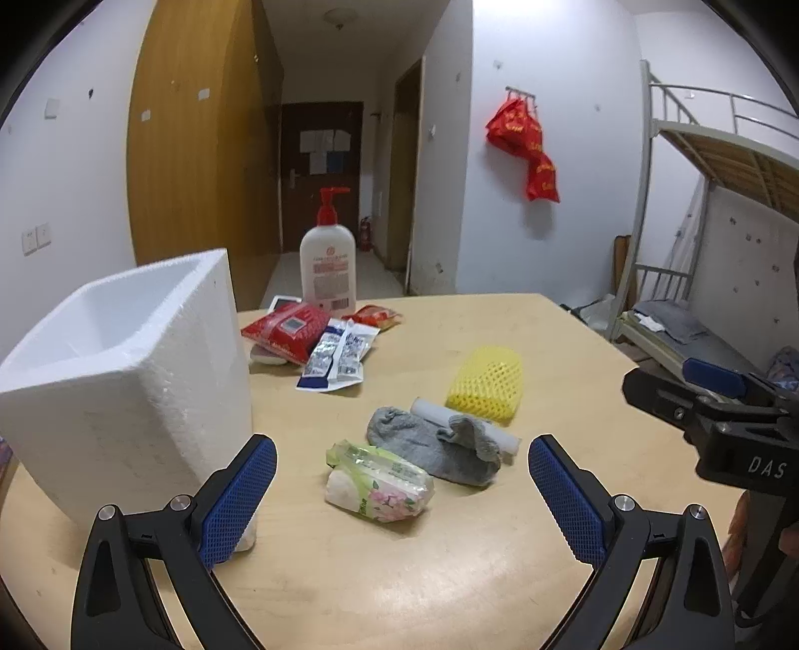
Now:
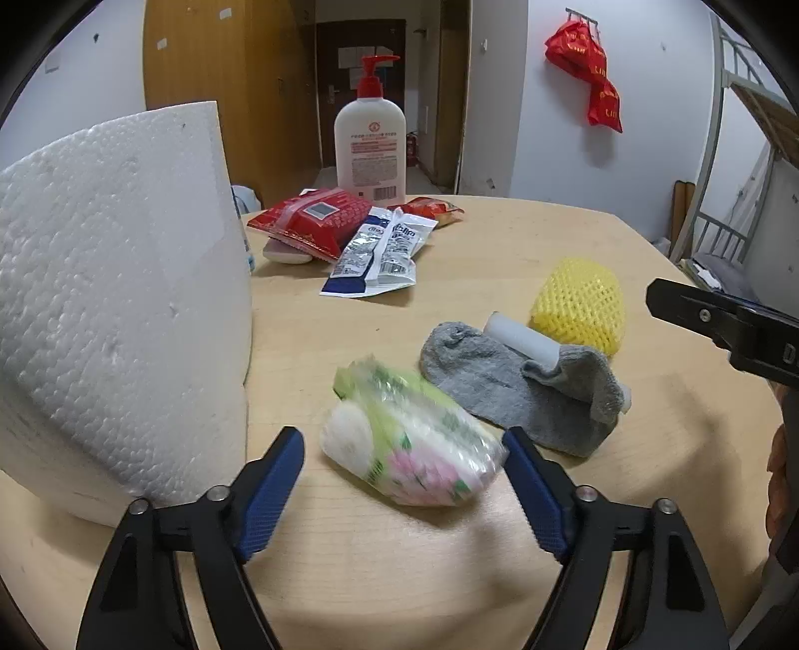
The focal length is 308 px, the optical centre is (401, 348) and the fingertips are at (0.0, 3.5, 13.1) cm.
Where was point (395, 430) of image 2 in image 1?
[368, 479]
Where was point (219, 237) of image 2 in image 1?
[235, 355]
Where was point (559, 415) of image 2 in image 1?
[464, 460]
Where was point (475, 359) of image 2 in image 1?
[403, 429]
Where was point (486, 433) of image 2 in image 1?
[418, 470]
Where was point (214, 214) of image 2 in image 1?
[232, 340]
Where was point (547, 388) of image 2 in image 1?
[453, 444]
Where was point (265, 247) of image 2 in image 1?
[252, 351]
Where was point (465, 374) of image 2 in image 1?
[396, 440]
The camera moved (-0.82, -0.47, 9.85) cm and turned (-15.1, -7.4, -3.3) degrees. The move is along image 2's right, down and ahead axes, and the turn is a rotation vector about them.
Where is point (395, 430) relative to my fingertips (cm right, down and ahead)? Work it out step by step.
Match in image 1: (368, 479)
Lens distortion: too large to triangulate
Depth by eye ≈ 11.7 cm
Right of the camera = (x - centre x) * depth / focal length = (395 - 401) * 11.7 / 308 = -0.2 cm
Down from the camera = (y - centre y) * depth / focal length = (430 - 348) * 11.7 / 308 = 3.1 cm
From the fingertips = (right, down, depth) - fingertips = (-0.2, 3.1, 11.7) - (0.0, 3.5, 13.1) = (-0.2, -0.4, -1.4) cm
Between the fingers? yes
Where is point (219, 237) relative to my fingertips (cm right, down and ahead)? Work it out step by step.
Match in image 1: (235, 355)
Lens distortion: too large to triangulate
Depth by eye ≈ 13.8 cm
Right of the camera ≈ -9.8 cm
Down from the camera ≈ -6.0 cm
From the fingertips = (right, down, depth) - fingertips = (-9.8, -6.0, 13.8) - (0.0, 3.5, 13.1) = (-9.8, -9.5, 0.7) cm
Between the fingers? no
